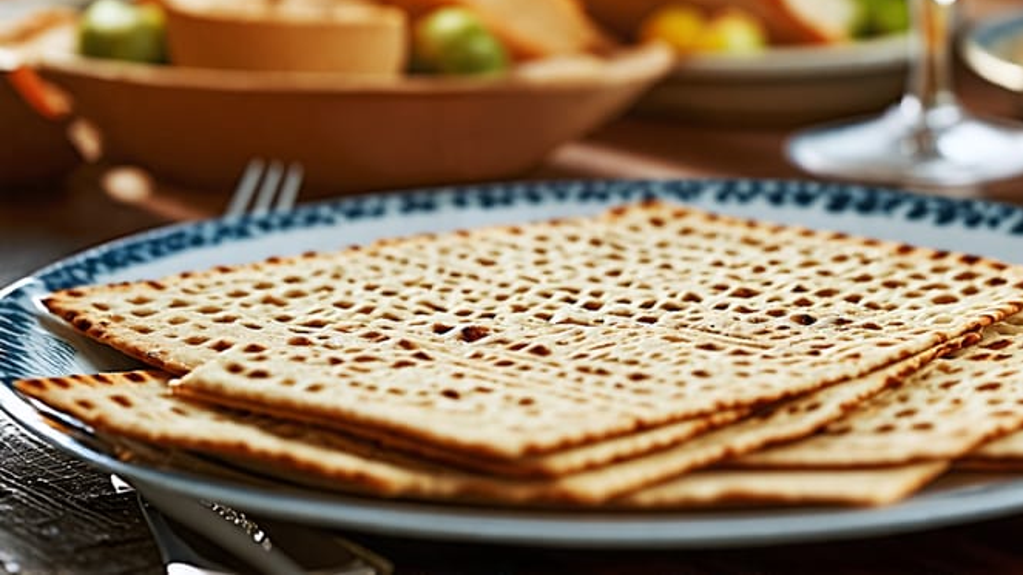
Camera distance of the stack of matzah (centimeters)? Roughly is fine. Tell me briefly.
Answer: Maybe 65 cm.
Where along the depth axis is the matzah cracker at (557, 326), counting from the camera (centimeters)? Roughly is fine. Tell me briefly.
Answer: Close to 68 cm.
Relative to the camera, is the spot at (1002, 238) nearer than the wooden bowl at (351, 121)? Return a boolean.
Answer: true
